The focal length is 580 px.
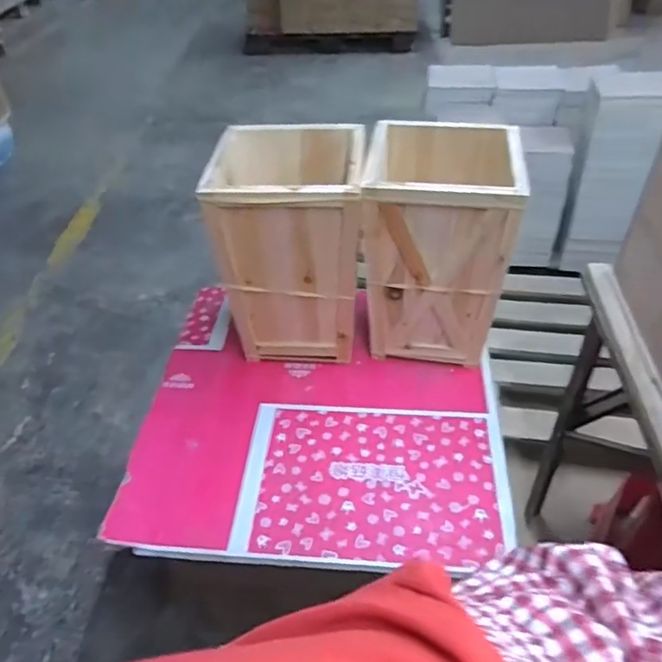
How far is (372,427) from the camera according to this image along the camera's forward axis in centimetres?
99.9

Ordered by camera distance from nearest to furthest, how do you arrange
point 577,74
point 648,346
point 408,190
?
point 648,346
point 408,190
point 577,74

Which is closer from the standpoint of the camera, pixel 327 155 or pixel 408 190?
pixel 408 190

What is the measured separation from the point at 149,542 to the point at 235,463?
6.94 inches

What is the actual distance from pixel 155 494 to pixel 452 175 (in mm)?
748

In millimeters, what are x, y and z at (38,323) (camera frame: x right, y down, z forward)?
(-980, -25, 1932)

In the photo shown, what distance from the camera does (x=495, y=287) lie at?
960 mm

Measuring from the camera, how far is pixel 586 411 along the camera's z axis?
1047 millimetres

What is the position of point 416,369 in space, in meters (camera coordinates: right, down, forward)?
(0.164, 0.073, 1.107)

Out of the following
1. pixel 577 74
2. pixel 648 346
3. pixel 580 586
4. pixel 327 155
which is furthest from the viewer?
pixel 577 74

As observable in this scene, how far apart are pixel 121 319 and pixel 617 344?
5.181 ft

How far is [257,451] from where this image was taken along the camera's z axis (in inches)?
38.34

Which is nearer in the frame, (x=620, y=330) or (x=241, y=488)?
(x=620, y=330)

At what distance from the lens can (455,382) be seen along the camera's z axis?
1.080 metres

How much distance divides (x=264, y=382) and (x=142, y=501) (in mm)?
309

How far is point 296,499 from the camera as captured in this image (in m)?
0.906

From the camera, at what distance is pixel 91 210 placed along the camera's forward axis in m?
2.511

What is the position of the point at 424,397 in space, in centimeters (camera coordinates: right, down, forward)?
(17.2, 12.2, 106.0)

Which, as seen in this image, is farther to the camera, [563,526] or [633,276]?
[563,526]

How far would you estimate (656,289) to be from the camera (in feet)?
2.326

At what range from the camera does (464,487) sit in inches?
35.83

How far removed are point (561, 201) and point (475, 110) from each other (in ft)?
1.239

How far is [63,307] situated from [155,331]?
0.364 m
